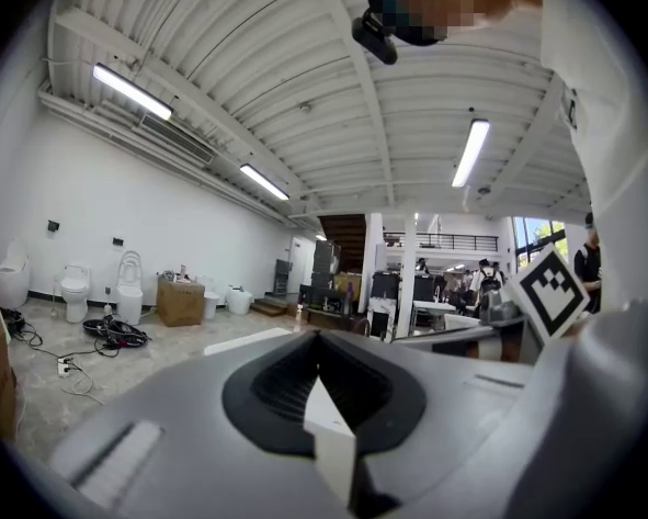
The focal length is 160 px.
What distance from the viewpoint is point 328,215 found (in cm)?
424.7

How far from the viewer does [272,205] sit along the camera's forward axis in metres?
4.278

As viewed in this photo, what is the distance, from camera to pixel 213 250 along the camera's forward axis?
3.043 meters

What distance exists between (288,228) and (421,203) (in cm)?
395.1

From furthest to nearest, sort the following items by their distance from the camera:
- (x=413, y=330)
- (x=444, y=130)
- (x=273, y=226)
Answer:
(x=273, y=226), (x=413, y=330), (x=444, y=130)

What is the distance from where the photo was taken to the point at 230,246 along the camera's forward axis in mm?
3427

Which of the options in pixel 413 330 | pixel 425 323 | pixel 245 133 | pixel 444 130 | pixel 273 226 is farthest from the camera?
pixel 273 226

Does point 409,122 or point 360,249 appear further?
point 360,249

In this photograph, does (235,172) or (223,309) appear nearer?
(235,172)

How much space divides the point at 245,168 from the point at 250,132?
0.542m

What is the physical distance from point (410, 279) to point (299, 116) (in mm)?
3088

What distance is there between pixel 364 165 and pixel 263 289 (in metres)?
3.961

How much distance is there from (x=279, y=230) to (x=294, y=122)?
3.527m

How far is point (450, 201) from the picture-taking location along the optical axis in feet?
9.037

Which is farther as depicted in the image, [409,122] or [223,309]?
[223,309]

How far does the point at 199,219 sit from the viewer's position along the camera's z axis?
2685 millimetres

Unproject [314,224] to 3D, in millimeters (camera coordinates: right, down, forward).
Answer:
(-302, -1085, 4995)

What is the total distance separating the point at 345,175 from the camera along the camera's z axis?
2.679 metres

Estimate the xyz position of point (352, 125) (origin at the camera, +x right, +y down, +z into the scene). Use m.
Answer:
(0.350, -1.595, 1.616)

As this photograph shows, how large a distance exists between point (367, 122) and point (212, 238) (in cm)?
338.6

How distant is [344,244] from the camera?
4.809 metres

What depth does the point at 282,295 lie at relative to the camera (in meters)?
4.961

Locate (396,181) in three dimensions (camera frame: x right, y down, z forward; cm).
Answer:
(114.8, -121.9, 233.0)
